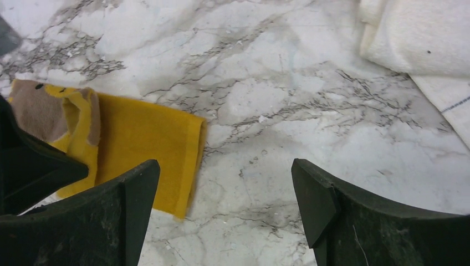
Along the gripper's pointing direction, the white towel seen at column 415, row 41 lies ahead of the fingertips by 113 mm.
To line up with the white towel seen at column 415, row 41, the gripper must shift right.
